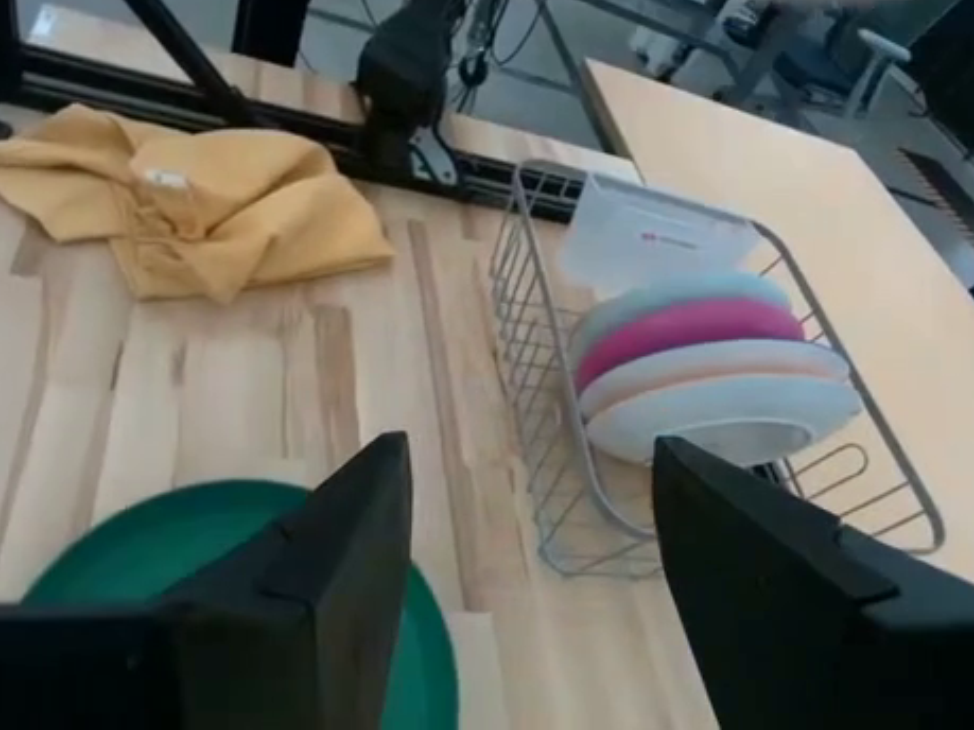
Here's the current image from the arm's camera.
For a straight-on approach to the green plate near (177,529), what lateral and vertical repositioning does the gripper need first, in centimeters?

20.2 cm to the left; 20.1 cm down

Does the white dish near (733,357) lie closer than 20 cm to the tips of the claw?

nope

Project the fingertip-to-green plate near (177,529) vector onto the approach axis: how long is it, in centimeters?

26.7 cm

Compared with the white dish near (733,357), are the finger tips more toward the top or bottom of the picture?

bottom

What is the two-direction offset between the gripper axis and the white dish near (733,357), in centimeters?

16.6 cm to the right; 11.9 cm down

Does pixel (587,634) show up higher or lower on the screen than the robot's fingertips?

lower

